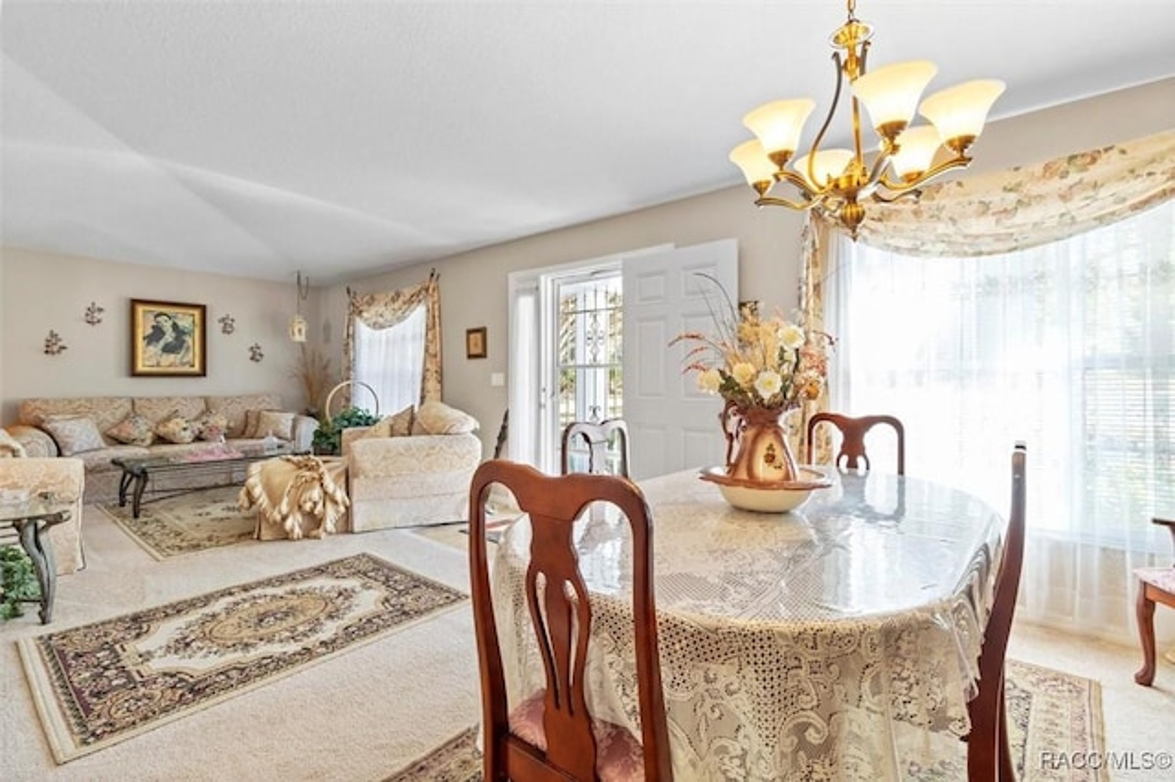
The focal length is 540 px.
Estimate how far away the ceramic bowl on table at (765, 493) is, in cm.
153.5
